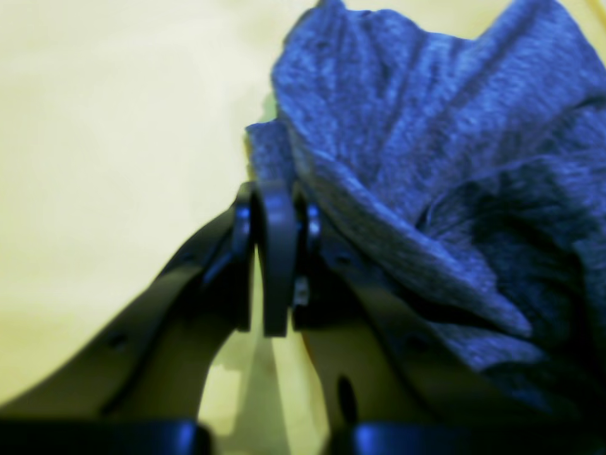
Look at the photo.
**Question:** If I'm looking through this camera, how far away is the surface at <70, 78> in millimetres? Digits only.
**Answer:** 147

**Question:** More than 84 millimeters between the camera and the T-shirt at pixel <433, 158>? Yes or no?
**Answer:** Yes.

**Question:** Which is nearer in depth, the surface at <35, 329> or the surface at <500, 43>?
**Answer:** surface at <35, 329>

